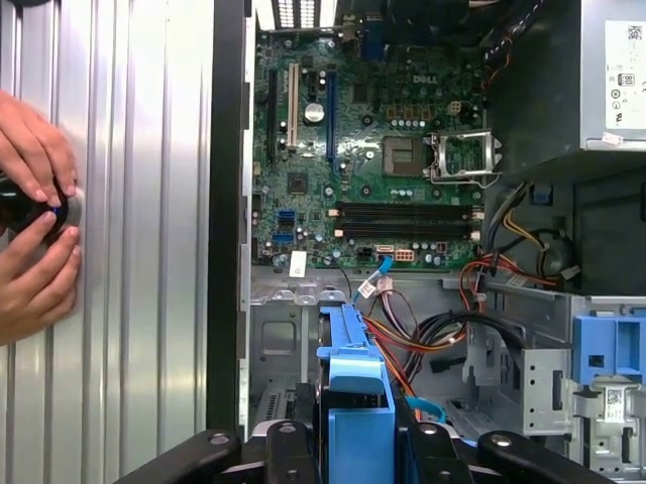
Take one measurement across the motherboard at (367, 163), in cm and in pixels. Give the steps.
Actual size ≈ 23.0 cm
Edge pixels: (365, 266), (371, 48)
Apparent size = √((371 - 365)² + (266 - 48)²) = 218 px
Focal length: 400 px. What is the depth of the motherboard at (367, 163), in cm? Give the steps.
Depth = focal length · actual size / apparent size = 400 · 23.0 / 218 = 42.2 cm
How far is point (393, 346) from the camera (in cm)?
40.1
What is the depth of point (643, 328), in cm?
27.3
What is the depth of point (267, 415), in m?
0.36
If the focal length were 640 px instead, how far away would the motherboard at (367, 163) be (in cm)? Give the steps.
Depth = focal length · actual size / apparent size = 640 · 23.0 / 218 = 67.5 cm
